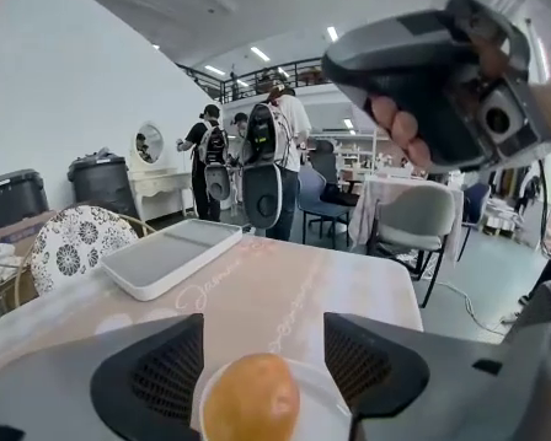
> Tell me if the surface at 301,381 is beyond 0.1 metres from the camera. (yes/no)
yes
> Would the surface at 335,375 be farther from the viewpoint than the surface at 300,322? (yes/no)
no
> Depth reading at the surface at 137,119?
2.10 metres
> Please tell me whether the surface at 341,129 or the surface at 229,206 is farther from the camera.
the surface at 341,129
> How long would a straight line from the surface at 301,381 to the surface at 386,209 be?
1.11 metres
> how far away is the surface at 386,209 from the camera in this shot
1.02 metres
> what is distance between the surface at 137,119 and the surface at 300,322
3.18 metres
